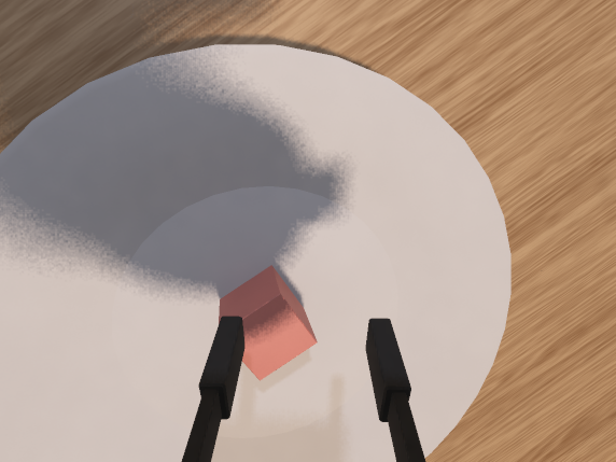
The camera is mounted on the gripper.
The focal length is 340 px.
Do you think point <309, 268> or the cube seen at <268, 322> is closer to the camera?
The cube seen at <268, 322>.
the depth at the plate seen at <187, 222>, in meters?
Approximately 0.153 m.
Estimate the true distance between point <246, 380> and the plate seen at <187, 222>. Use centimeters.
Approximately 9.3 cm.
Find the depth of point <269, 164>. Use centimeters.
Approximately 15.0 cm.
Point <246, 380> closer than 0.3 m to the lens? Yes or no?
Yes.
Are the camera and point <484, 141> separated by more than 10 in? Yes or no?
No.
